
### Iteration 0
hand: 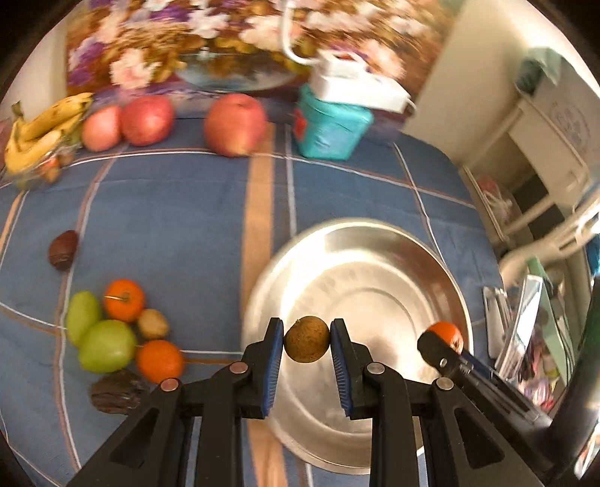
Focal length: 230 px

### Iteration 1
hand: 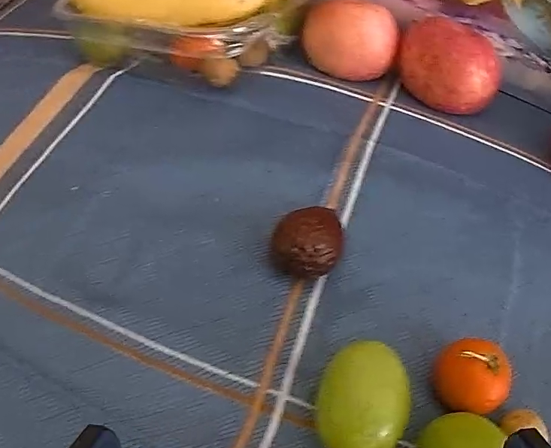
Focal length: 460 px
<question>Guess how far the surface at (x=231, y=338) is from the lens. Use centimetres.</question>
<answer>The estimated depth of the surface at (x=231, y=338) from the camera is 20.5cm.</answer>
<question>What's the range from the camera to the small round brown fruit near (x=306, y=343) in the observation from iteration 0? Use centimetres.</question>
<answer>From where the picture was taken, the small round brown fruit near (x=306, y=343) in the observation from iteration 0 is about 10.9cm away.</answer>
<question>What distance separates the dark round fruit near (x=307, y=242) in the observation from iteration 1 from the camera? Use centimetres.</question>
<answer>The dark round fruit near (x=307, y=242) in the observation from iteration 1 lies at roughly 21.1cm from the camera.</answer>
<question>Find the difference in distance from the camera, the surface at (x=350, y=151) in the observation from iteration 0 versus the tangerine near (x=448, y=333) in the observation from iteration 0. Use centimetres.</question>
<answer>The surface at (x=350, y=151) in the observation from iteration 0 sits deeper in the scene than the tangerine near (x=448, y=333) in the observation from iteration 0, by 14.4cm.</answer>
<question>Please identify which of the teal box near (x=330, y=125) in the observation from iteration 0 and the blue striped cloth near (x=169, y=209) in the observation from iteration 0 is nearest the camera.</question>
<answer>Looking at the teal box near (x=330, y=125) in the observation from iteration 0 and the blue striped cloth near (x=169, y=209) in the observation from iteration 0, what sits nearer the lens is the blue striped cloth.</answer>
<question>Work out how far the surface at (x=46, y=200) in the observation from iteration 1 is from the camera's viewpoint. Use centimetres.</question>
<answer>The surface at (x=46, y=200) in the observation from iteration 1 lies at roughly 25.0cm from the camera.</answer>
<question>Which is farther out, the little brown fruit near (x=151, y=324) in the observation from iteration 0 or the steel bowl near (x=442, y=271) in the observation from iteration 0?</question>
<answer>Between the little brown fruit near (x=151, y=324) in the observation from iteration 0 and the steel bowl near (x=442, y=271) in the observation from iteration 0, the greater distance from the camera belongs to the steel bowl.</answer>
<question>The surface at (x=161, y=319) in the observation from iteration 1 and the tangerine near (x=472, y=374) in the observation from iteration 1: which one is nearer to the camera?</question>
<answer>In the comparison between the surface at (x=161, y=319) in the observation from iteration 1 and the tangerine near (x=472, y=374) in the observation from iteration 1, the closer to the camera is the tangerine near (x=472, y=374) in the observation from iteration 1.</answer>
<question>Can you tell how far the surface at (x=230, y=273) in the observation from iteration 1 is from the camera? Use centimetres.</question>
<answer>The distance between the camera and the surface at (x=230, y=273) in the observation from iteration 1 comes out to 22.5cm.</answer>
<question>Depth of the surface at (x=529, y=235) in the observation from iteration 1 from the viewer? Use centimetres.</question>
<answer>The surface at (x=529, y=235) in the observation from iteration 1 is at a depth of 24.7cm.</answer>
